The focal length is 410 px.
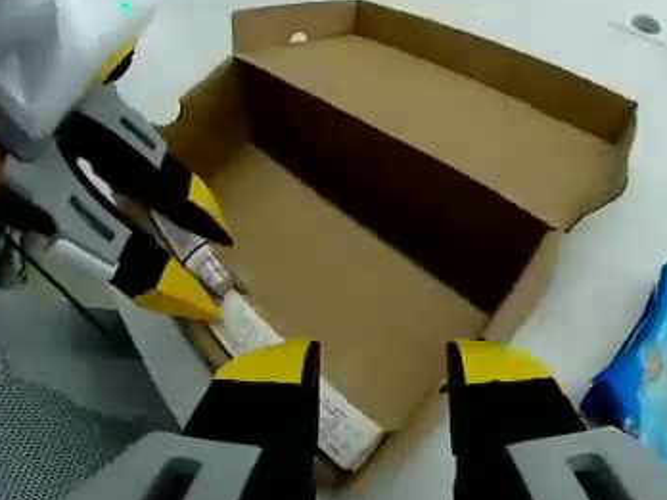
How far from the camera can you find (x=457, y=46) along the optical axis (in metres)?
0.309

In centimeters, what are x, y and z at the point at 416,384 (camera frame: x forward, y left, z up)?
(23.4, -4.8, -8.4)

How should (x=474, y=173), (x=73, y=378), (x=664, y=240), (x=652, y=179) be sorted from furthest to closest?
(x=73, y=378)
(x=652, y=179)
(x=664, y=240)
(x=474, y=173)

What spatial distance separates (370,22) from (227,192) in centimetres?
22.4

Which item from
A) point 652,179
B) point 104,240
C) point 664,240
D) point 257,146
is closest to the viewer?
point 104,240

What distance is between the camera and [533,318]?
23.1 cm

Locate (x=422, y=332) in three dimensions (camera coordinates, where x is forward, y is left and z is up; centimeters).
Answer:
(24.8, -5.5, -5.3)

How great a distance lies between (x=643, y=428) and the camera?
0.153 meters

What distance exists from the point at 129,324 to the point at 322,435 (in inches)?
8.93

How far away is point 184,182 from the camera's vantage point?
0.715ft

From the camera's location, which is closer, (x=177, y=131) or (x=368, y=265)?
(x=368, y=265)

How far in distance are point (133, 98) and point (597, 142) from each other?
0.580 metres

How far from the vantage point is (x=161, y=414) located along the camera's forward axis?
283mm

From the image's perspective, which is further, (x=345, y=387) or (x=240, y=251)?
(x=240, y=251)

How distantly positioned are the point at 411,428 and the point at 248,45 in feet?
1.045

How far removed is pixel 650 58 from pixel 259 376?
0.441m

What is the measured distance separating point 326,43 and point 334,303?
0.246 m

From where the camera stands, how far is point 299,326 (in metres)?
0.276

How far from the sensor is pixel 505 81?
0.957 ft

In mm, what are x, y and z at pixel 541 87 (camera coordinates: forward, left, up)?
(270, -165, 124)

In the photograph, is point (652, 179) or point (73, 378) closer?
point (652, 179)

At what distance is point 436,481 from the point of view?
20.7 cm

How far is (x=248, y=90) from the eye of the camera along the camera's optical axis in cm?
33.2
